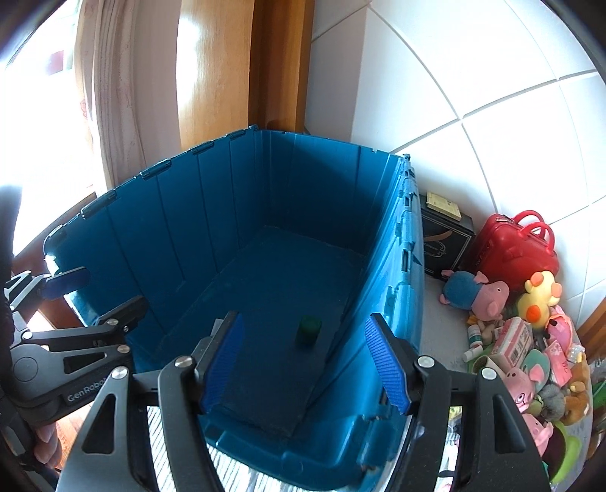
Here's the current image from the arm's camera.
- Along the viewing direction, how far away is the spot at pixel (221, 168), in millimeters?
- That's 466 mm.
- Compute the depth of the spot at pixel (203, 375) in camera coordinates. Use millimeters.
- 66 mm or so.
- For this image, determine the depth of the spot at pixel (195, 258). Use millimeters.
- The camera is 468 mm from the spot at pixel (195, 258).
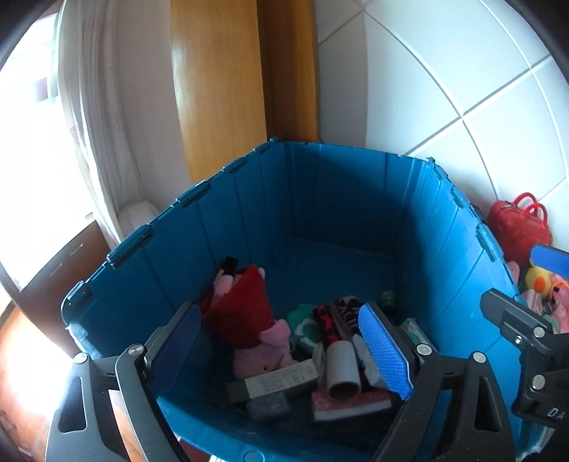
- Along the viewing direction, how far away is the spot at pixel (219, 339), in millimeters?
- That's 350 mm.
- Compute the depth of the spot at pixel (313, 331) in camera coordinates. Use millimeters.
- 385 mm or so.
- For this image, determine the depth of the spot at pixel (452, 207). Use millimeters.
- The camera is 267 mm from the spot at pixel (452, 207).
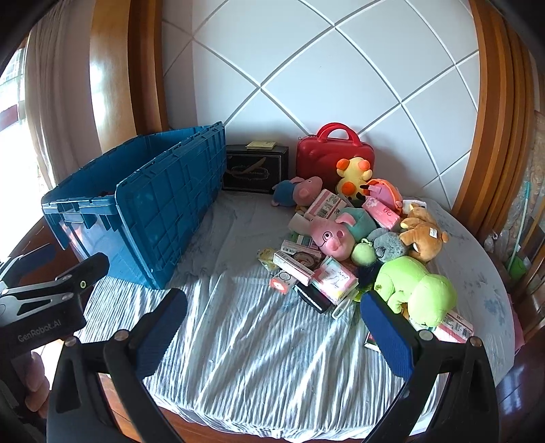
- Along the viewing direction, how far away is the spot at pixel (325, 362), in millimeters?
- That's 341 mm.
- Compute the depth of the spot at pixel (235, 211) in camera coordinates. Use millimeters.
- 768 mm or so.
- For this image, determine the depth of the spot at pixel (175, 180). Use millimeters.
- The camera is 426 mm from the spot at pixel (175, 180).
